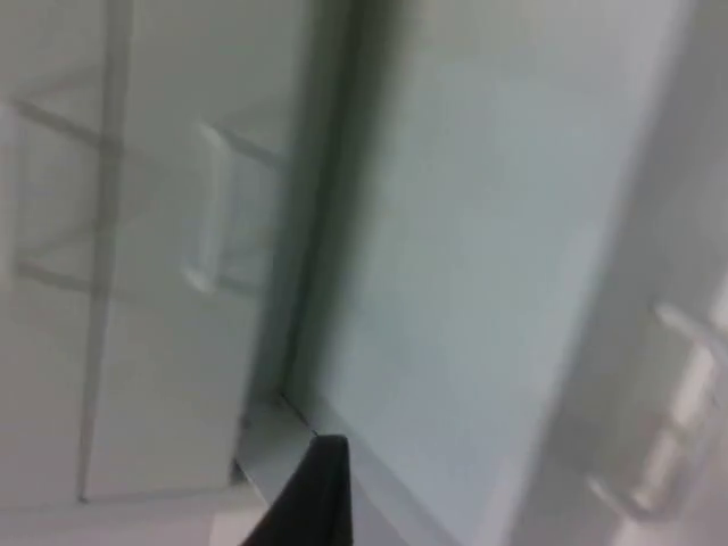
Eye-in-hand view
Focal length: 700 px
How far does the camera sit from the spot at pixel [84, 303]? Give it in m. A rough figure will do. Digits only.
0.31
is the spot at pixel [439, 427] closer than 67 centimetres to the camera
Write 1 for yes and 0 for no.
1
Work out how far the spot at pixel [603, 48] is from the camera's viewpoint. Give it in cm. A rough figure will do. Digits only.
26
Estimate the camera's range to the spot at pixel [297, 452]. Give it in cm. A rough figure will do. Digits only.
40
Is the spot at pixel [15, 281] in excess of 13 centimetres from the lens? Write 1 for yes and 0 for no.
1
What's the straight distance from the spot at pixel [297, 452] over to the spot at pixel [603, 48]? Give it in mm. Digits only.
267
